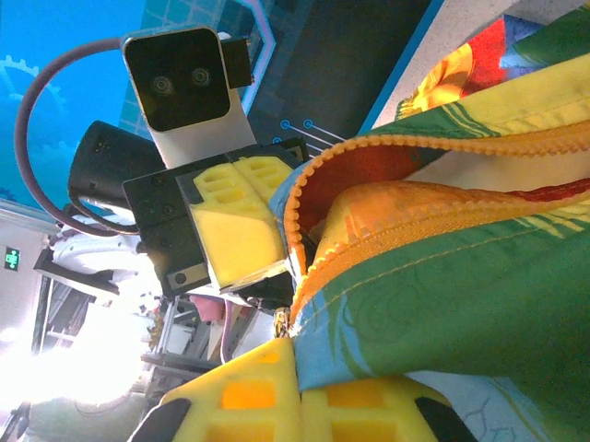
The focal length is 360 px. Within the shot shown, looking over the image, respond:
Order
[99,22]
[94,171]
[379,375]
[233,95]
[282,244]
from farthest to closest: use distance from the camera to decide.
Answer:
1. [99,22]
2. [94,171]
3. [233,95]
4. [282,244]
5. [379,375]

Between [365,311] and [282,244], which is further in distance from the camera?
[282,244]

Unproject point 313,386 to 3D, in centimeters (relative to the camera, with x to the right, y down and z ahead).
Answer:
(0.3, 3.0, 6.7)

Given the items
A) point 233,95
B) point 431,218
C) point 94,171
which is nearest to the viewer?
point 431,218

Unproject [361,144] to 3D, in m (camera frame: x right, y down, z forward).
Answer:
(0.017, -0.021, 0.096)

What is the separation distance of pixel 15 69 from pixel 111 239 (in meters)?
0.390

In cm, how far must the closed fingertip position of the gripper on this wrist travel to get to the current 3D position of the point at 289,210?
4.0

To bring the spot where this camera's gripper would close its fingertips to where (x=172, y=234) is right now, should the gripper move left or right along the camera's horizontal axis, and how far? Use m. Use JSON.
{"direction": "left", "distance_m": 0.064}

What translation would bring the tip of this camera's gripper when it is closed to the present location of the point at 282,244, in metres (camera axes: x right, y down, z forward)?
(-0.006, -0.028, 0.025)

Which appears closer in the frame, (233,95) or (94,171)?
(233,95)

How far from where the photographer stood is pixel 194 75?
0.165 meters

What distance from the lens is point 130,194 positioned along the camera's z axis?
171mm

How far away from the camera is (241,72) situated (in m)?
0.178

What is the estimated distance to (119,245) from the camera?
0.378 metres

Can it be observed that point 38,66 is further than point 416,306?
Yes

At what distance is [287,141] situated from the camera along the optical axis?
0.204 m

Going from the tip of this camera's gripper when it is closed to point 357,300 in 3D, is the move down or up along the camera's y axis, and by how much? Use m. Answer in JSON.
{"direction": "up", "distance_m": 0.019}

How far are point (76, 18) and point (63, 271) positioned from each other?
0.386 meters

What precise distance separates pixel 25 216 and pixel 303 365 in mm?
772

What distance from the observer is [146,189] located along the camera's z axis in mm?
172

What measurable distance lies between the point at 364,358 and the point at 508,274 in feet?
0.105

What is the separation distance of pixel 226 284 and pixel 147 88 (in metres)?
0.096

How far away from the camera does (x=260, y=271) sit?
12.5cm

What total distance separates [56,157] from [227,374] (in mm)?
721

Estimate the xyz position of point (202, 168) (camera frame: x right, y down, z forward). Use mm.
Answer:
(-46, -27, 178)

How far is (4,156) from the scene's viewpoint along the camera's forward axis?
62.6 cm

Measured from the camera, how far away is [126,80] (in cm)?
59.0
